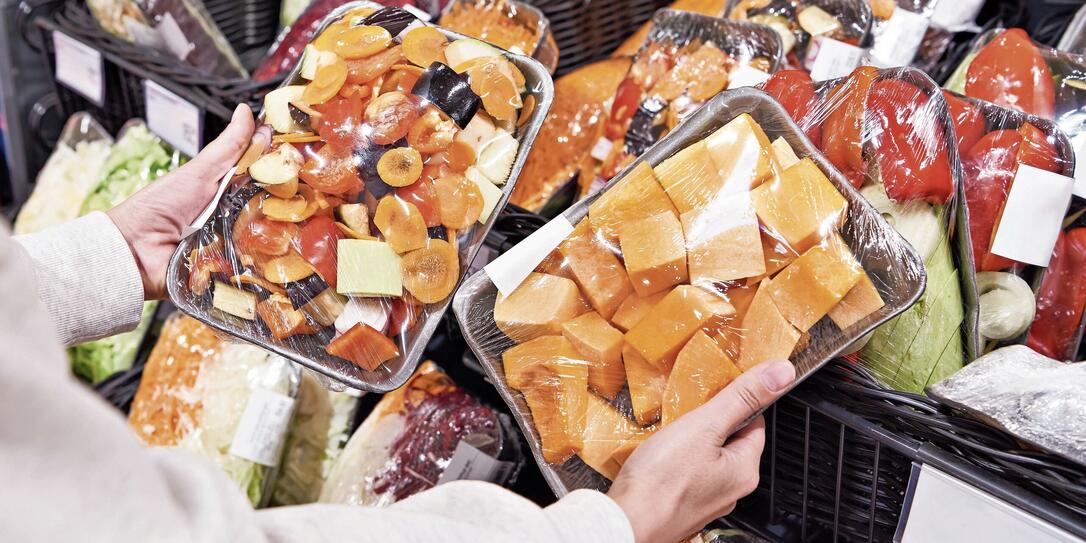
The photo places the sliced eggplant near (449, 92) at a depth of 782 mm.
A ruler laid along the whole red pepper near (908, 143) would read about 82 mm.
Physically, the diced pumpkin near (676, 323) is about 58 mm in length.
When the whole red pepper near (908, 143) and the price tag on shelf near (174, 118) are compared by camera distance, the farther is the price tag on shelf.
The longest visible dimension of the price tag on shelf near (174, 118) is 85 mm.
